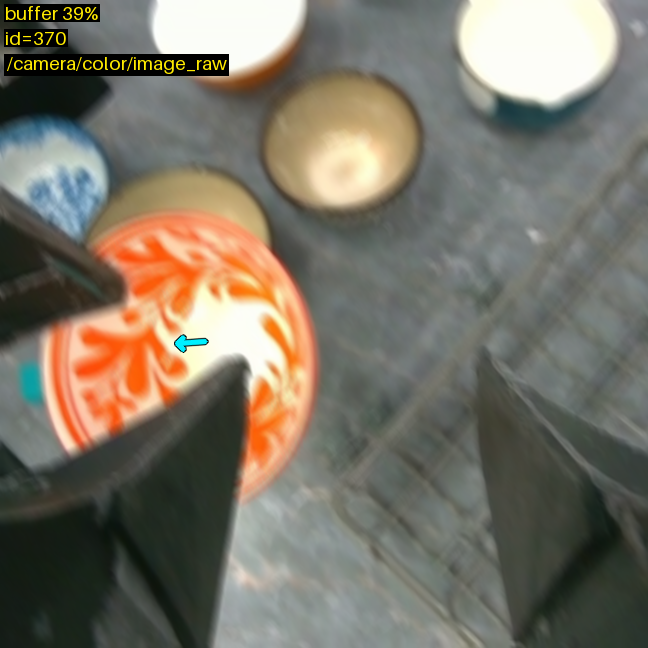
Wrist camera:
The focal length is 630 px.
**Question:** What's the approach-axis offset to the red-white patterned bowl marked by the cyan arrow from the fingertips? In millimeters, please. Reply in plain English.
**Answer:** 82 mm along the approach axis.

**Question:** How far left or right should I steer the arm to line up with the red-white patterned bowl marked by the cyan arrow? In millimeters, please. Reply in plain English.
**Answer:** 84 mm to the left, approximately.

